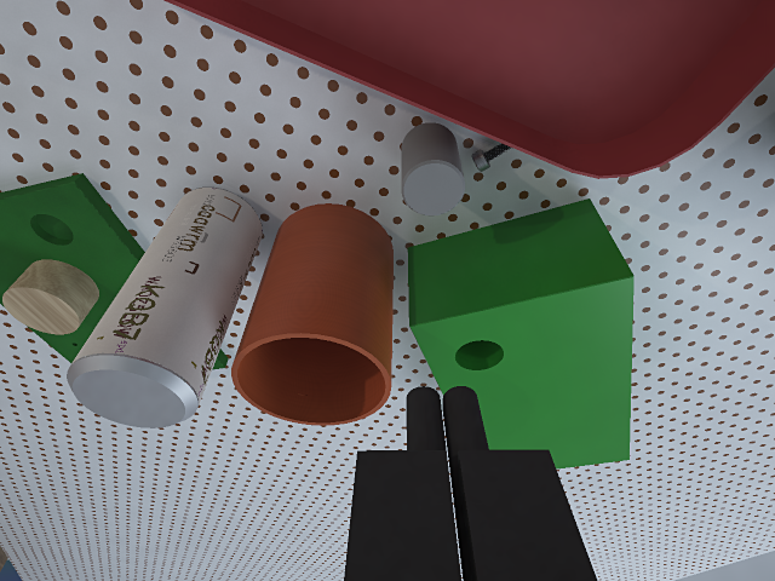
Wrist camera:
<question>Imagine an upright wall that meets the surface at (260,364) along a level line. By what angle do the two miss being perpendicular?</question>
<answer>90°.</answer>
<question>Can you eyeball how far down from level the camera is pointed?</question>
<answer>46°.</answer>
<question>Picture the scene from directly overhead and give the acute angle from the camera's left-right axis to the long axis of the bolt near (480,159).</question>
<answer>36°.</answer>
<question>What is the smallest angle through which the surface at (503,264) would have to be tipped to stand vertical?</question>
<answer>0°.</answer>
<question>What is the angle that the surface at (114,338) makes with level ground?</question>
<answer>90°.</answer>
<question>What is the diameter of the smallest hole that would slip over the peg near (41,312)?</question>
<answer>1.8 inches.</answer>
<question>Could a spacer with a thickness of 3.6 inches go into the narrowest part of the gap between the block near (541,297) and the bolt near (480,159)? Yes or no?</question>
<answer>No.</answer>
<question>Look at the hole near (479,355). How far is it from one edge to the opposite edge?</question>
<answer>1.1 inches.</answer>
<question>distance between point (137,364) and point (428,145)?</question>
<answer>6.3 inches.</answer>
